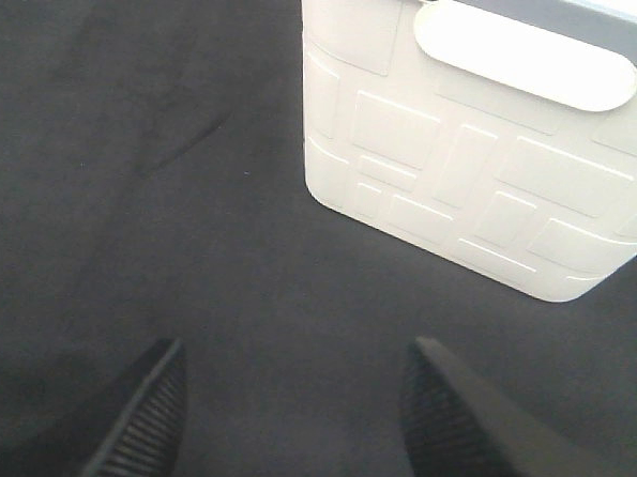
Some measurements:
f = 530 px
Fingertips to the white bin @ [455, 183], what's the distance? It's 212 mm.
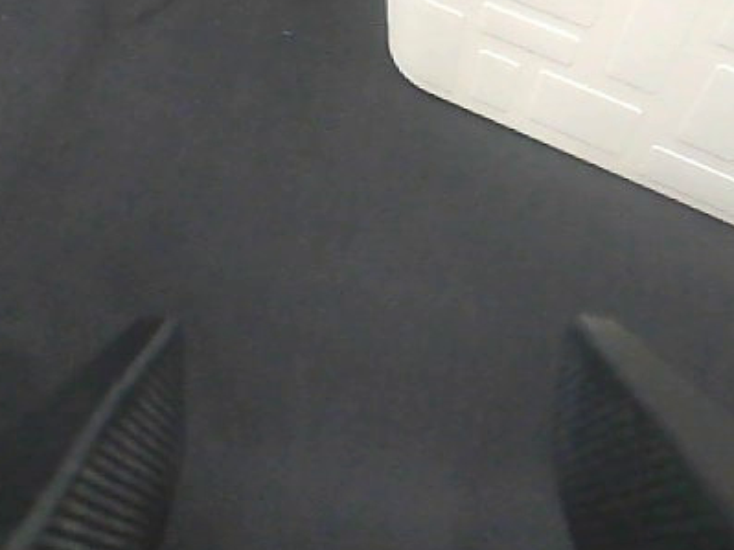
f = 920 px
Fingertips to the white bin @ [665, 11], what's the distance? It's 199 mm.
